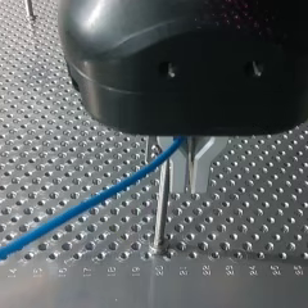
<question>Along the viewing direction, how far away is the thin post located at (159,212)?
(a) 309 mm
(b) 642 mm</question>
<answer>a</answer>
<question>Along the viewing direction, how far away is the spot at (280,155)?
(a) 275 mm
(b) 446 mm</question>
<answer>b</answer>
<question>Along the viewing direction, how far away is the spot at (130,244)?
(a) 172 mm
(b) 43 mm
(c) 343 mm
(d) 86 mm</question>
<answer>c</answer>
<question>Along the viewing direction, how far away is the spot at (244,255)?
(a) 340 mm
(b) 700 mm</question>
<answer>a</answer>
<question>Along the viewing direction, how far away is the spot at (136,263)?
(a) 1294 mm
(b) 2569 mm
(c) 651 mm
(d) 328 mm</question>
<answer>d</answer>
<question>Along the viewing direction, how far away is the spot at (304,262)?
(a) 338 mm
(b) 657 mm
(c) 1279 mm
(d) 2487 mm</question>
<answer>a</answer>
